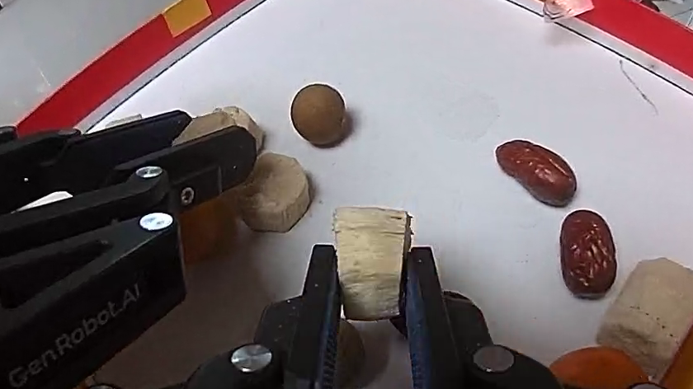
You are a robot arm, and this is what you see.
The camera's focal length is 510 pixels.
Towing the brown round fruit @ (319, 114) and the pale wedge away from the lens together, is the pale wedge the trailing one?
yes
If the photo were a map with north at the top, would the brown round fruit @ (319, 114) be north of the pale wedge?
yes
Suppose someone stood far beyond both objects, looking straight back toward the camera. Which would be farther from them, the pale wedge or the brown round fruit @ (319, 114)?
the pale wedge
